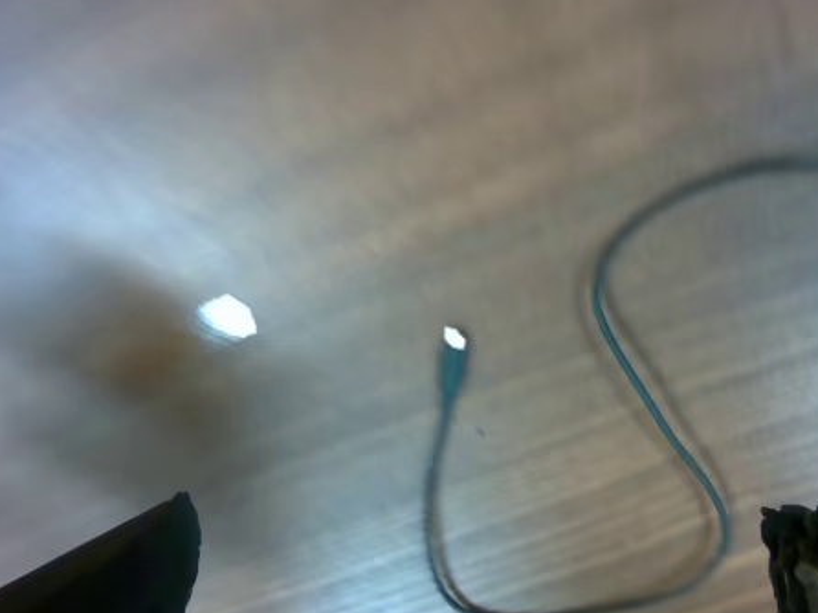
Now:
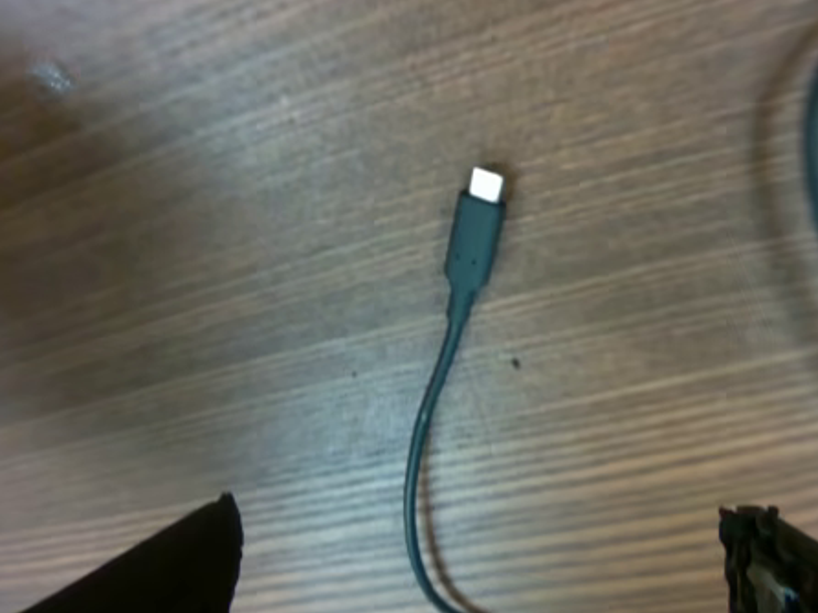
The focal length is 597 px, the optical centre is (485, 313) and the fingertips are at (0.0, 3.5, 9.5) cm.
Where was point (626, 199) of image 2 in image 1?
[523, 340]
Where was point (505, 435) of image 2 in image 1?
[479, 477]
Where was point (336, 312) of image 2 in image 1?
[378, 413]
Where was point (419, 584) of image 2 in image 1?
[437, 591]
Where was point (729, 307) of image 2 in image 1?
[583, 390]
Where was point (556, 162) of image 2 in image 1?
[488, 327]
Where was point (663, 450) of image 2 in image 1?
[569, 477]
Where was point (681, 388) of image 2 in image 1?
[572, 438]
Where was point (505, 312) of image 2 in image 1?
[471, 404]
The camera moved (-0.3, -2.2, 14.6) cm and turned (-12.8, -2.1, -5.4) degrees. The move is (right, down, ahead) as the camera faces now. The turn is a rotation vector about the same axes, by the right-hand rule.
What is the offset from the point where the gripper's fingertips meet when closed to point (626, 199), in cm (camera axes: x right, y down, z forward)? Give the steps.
Same point in image 1: (523, 340)
Lens distortion: small
Corrected for the turn = (523, 340) rotated by (12.8, 2.1, 5.4) degrees = (549, 210)
Disparity in x = 549 - 626 = -77 px
Pixels from centre = 549 - 485 = 64 px
Depth = (focal length * move right - pixels from centre * move ahead) / disparity = (597 * (-0.3) - 64 * 14.6) / (-77) = (-179.1 - 934.4) / (-77) = -1113.5 / (-77) = 14.5 cm
Right of the camera = (x - centre x) * depth / focal length = (626 - 485) * 14.5 / 597 = 3.4 cm
Down from the camera = (y - centre y) * depth / focal length = (199 - 313) * 14.5 / 597 = -2.8 cm
Offset = (right, down, depth) - fingertips = (3.4, -2.8, 14.5) - (0.0, 3.5, 9.5) = (3.4, -6.3, 5.0) cm
Would closing now pinch that exact spot? no
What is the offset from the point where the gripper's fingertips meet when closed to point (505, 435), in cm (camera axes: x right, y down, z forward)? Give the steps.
Same point in image 1: (479, 477)
Lens distortion: small
Corrected for the turn = (479, 477) rotated by (12.8, 2.1, 5.4) degrees = (492, 340)
Disparity in y = 340 - 435 = -95 px
Pixels from centre = 340 - 313 = 27 px
Depth = (focal length * move down - pixels from centre * move ahead) / disparity = (597 * (-2.2) - 27 * 14.6) / (-95) = (-1313.4 - 394.2) / (-95) = -1707.6 / (-95) = 18.0 cm
Right of the camera = (x - centre x) * depth / focal length = (505 - 485) * 18.0 / 597 = 0.6 cm
Down from the camera = (y - centre y) * depth / focal length = (435 - 313) * 18.0 / 597 = 3.7 cm
Offset = (right, down, depth) - fingertips = (0.6, 3.7, 18.0) - (0.0, 3.5, 9.5) = (0.6, 0.2, 8.5) cm
Would closing now pinch that exact spot? no
